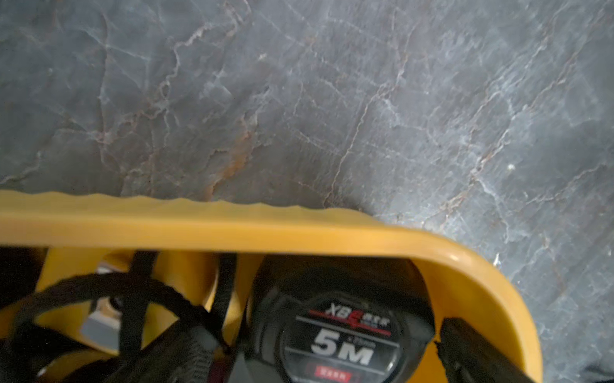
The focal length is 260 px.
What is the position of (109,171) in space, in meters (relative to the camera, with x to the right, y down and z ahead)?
(-0.081, -0.008, 0.108)

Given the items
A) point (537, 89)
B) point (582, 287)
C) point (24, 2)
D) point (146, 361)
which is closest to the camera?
point (146, 361)

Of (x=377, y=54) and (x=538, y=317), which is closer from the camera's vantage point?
(x=377, y=54)

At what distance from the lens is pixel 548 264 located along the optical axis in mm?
140

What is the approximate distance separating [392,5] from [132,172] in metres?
0.13

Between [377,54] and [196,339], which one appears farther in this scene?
[377,54]

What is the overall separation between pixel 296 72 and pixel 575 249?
6.89 inches

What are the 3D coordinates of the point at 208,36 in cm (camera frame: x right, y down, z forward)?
(-3.9, -5.8, 10.4)

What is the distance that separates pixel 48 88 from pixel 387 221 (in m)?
0.15

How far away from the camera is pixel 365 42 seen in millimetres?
111

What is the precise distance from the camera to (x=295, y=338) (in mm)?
81

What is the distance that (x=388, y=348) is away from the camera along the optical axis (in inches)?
3.26

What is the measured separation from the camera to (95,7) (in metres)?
0.10

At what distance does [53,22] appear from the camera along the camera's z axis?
97 millimetres

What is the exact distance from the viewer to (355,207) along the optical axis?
123mm

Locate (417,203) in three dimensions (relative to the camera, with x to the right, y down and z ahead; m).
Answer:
(0.054, 0.005, 0.126)

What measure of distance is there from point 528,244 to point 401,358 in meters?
0.10

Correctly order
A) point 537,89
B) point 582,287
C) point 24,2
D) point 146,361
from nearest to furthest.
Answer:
point 146,361 < point 24,2 < point 537,89 < point 582,287

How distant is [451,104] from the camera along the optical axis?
4.70 inches

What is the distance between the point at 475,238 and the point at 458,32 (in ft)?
0.31

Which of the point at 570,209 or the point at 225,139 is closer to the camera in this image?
the point at 225,139

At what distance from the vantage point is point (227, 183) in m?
0.11

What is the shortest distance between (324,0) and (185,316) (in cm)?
12.3
